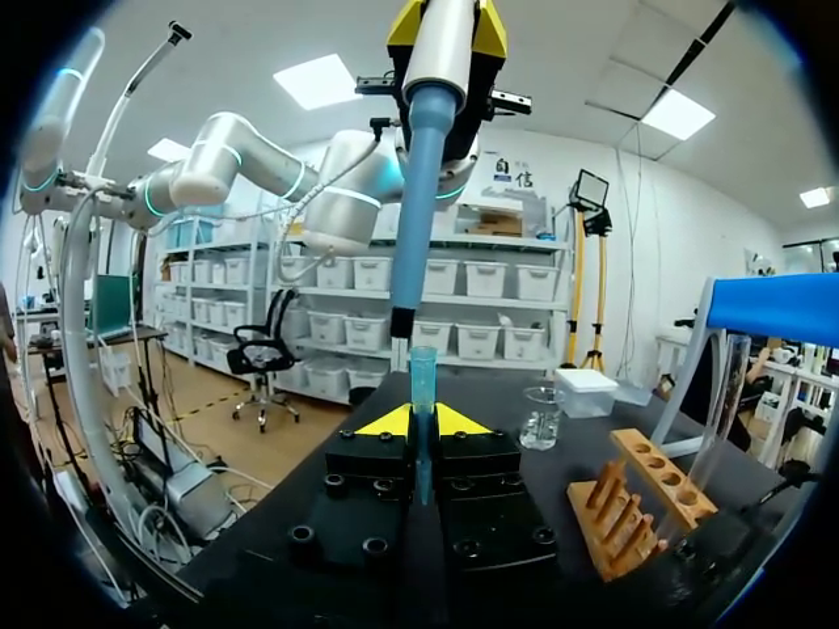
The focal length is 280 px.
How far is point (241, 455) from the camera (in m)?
1.162
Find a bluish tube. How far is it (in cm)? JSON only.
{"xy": [433, 101], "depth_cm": 7.6}
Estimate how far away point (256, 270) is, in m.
2.162
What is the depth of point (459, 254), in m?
2.250
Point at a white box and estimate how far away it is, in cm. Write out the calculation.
Pixel: (485, 275)
Endpoints: (467, 278), (504, 280)
Span in the image = √((504 - 467)² + (280 - 278)²) = 37 px
Actual span ≈ 24.7 cm
Distance from the camera = focal length × actual span / span in the image = 280 × 24.7 / 37 = 186.9 cm
